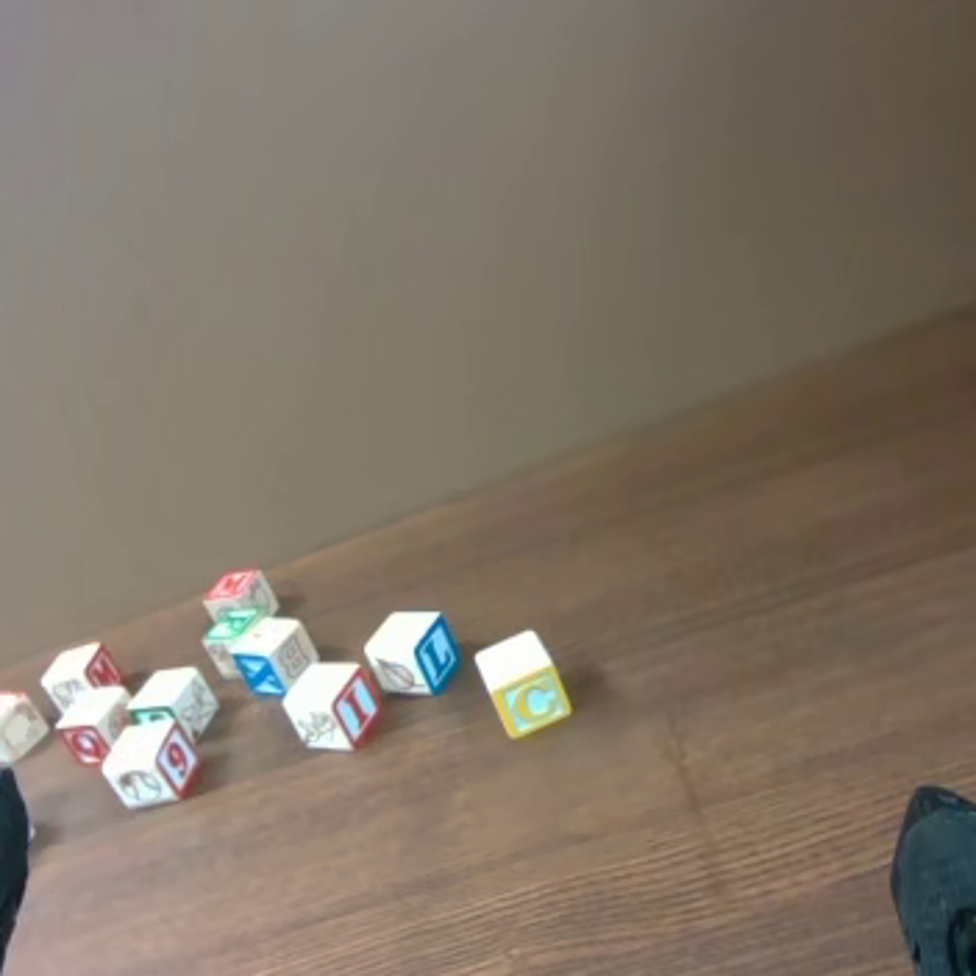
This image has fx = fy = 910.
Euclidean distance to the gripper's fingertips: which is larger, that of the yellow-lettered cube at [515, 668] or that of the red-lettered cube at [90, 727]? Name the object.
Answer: the red-lettered cube
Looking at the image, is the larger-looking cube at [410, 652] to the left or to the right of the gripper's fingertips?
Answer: left
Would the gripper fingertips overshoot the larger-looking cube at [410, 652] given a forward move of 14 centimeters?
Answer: no
